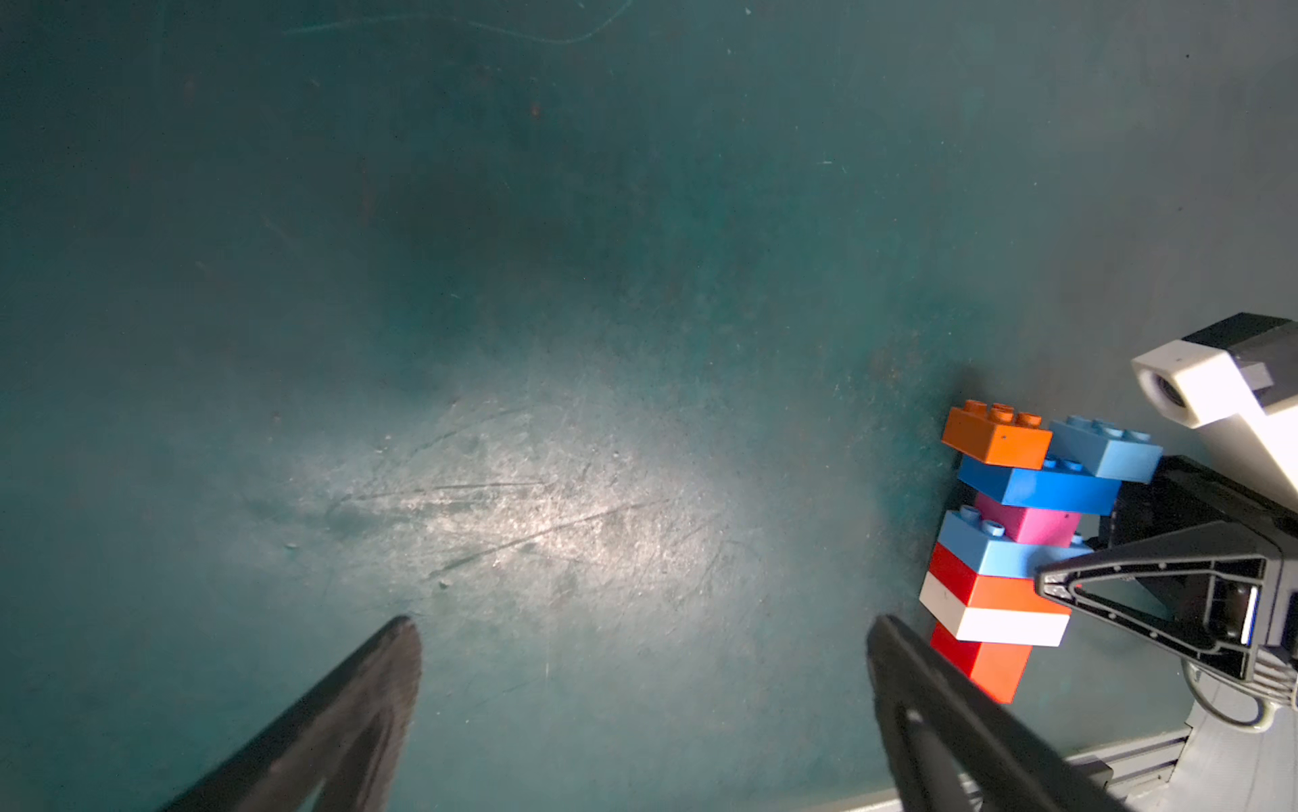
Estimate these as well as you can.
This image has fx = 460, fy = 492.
How far should the jaws open to grab the orange brick at pixel [1002, 438]? [inches] Just the number.
=> 1.1
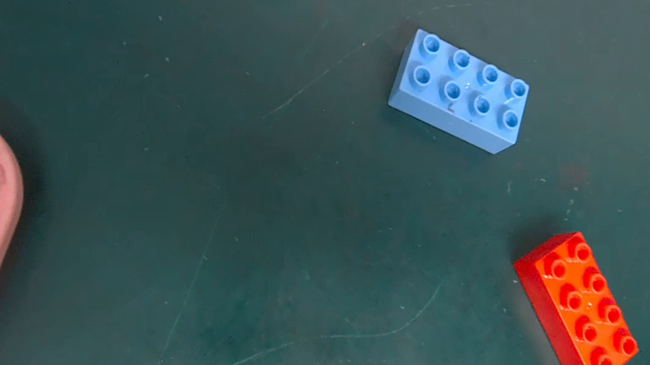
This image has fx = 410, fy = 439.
How far should the jaws open to grab the long blue brick at pixel [454, 91]? [inches] Just the number.
=> 1.4
